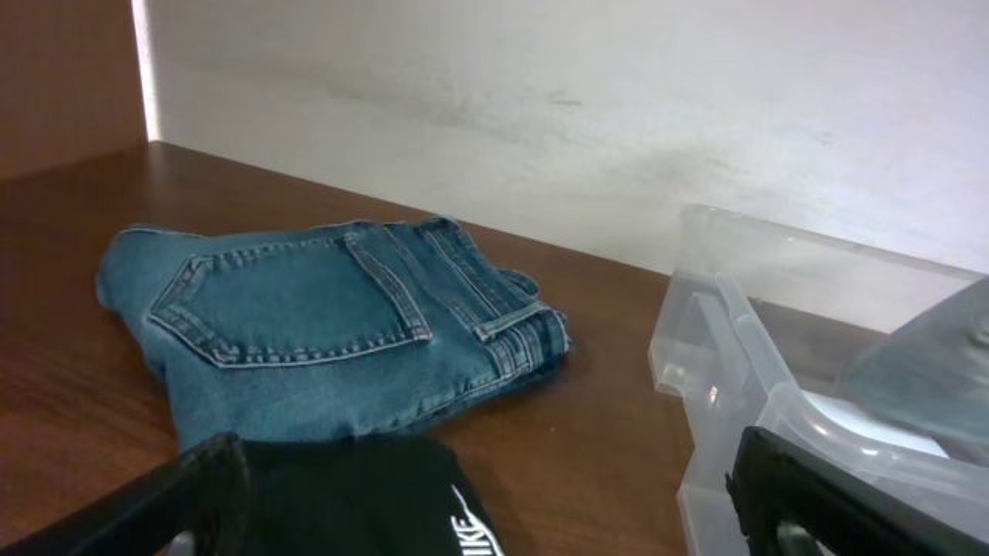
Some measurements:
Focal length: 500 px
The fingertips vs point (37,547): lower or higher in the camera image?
higher
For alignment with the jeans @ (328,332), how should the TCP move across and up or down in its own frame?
left 10.4 cm and down 9.4 cm
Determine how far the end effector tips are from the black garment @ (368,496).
approx 17.7 cm
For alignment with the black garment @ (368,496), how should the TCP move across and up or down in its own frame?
left 6.2 cm and down 13.1 cm
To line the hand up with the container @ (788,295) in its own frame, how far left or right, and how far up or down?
right 24.9 cm and down 12.7 cm
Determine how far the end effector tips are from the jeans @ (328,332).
approx 23.9 cm
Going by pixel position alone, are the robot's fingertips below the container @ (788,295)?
yes
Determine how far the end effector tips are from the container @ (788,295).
approx 41.4 cm
